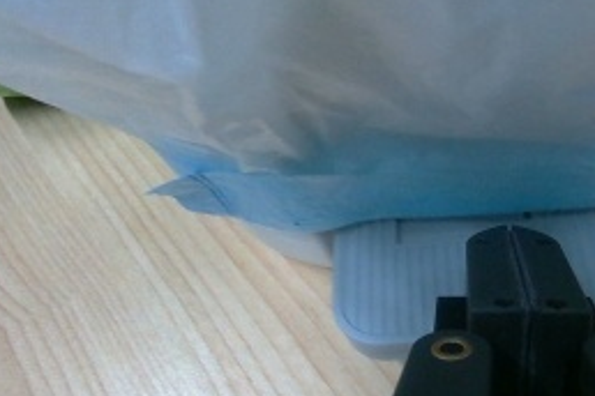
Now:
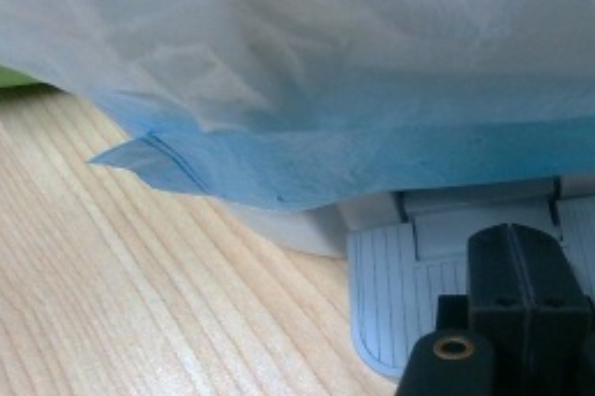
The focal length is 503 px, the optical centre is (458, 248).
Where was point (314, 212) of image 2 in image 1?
[323, 233]
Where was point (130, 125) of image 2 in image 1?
[177, 162]
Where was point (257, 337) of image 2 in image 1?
[264, 334]
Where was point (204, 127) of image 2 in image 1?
[243, 170]
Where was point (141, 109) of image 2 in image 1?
[191, 152]
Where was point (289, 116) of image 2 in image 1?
[313, 162]
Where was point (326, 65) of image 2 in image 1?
[347, 129]
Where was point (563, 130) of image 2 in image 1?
[531, 178]
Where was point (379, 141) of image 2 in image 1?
[382, 181]
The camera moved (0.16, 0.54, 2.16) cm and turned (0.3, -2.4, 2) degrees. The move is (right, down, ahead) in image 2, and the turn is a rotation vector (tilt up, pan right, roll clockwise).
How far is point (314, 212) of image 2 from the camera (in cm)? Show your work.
In image 1: (323, 233)
Lens distortion: small
With the camera's turn undone = (323, 233) rotated by (-0.3, 2.4, -2) degrees = (345, 240)
Parallax in x = 345 − 314 = 31 px
Pixels from centre = 345 − 458 = -113 px
Depth = (focal length × move right − pixels from centre × move ahead) ÷ parallax = (503 × 0.16 − (-113) × 2.16) ÷ 31 = (80.48 − (-244.08)) ÷ 31 = 324.56 ÷ 31 = 10.5 cm
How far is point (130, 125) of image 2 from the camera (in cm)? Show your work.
In image 1: (177, 162)
Lens distortion: small
With the camera's turn undone = (177, 162) rotated by (-0.3, 2.4, -2) degrees = (202, 176)
Parallax in x = 202 − 130 = 72 px
Pixels from centre = 202 − 458 = -256 px
Depth = (focal length × move right − pixels from centre × move ahead) ÷ parallax = (503 × 0.16 − (-256) × 2.16) ÷ 72 = (80.48 − (-552.96)) ÷ 72 = 633.44 ÷ 72 = 8.8 cm
